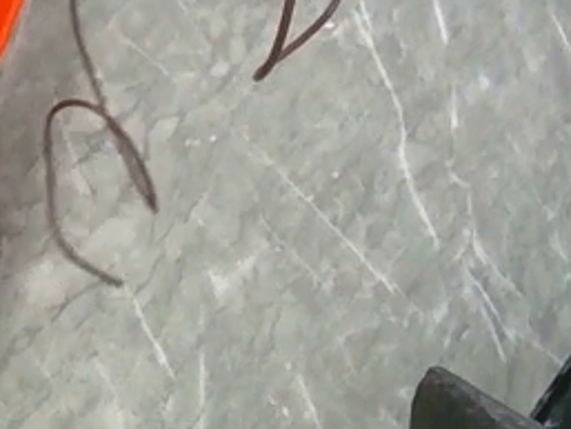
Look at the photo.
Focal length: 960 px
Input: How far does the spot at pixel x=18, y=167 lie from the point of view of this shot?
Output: 13.0 in
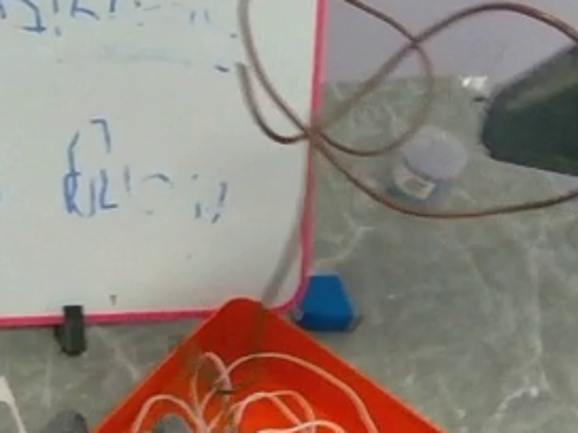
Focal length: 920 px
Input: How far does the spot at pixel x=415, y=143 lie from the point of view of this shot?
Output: 33.5 in
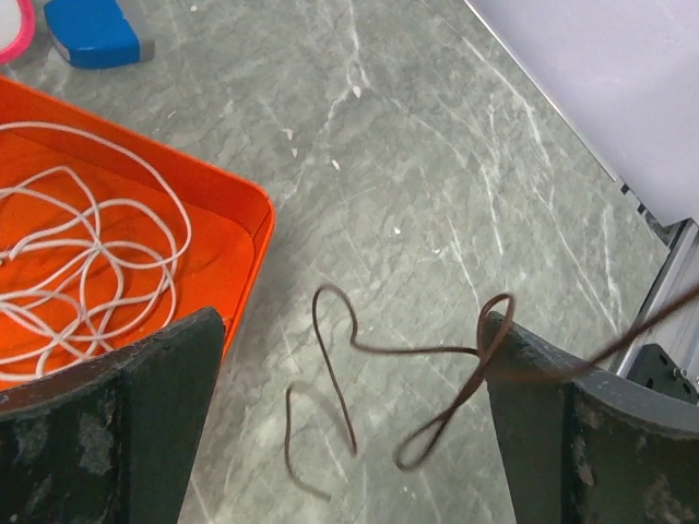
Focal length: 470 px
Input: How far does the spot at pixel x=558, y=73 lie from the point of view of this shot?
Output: 20.3 in
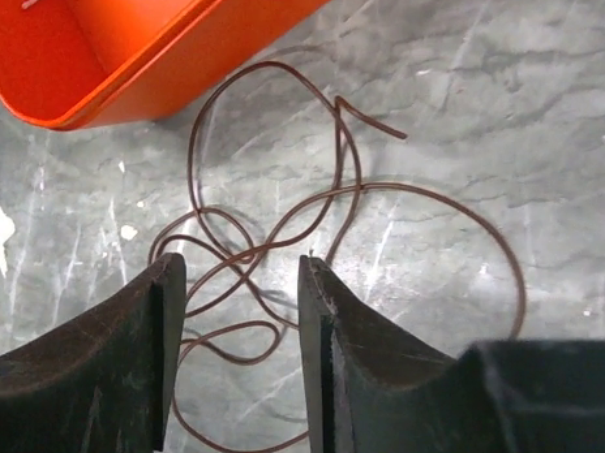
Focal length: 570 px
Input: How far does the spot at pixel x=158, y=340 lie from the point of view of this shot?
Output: 4.5 in
